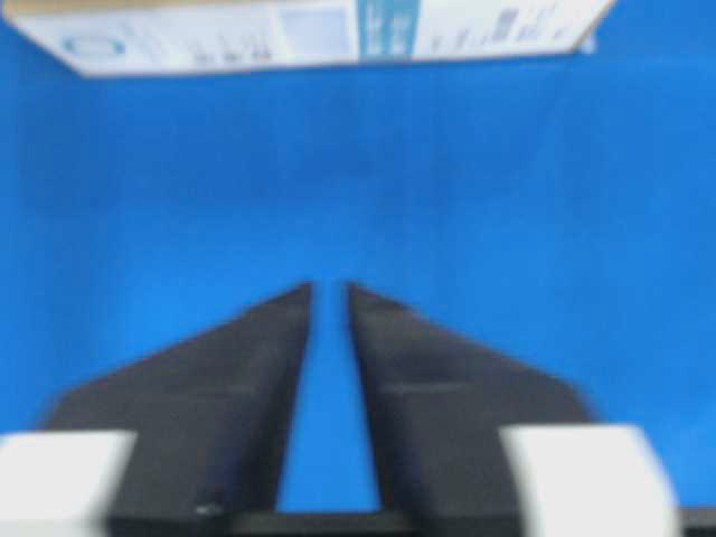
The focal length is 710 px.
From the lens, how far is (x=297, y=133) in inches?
11.27

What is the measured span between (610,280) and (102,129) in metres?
0.216

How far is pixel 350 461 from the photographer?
0.307 m

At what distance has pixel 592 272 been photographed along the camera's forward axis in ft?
0.944

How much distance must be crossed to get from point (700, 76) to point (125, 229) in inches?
9.44

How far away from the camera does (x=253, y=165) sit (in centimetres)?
28.9

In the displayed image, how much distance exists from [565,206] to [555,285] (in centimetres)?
3.2

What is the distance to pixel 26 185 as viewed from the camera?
0.296 m

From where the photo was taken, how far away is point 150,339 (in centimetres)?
30.1

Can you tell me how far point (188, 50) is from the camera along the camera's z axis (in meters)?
0.261

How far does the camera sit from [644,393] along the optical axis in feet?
0.961

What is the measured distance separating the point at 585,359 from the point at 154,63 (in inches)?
8.21

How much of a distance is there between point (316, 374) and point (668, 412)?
14.7 cm

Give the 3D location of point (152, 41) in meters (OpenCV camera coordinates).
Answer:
(-0.068, -0.078, 0.249)

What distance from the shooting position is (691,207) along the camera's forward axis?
0.284 metres

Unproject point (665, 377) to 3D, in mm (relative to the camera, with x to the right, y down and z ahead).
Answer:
(131, 47, 292)

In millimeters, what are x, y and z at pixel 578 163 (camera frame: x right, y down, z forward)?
(93, -40, 283)

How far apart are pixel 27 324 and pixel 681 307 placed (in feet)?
0.895
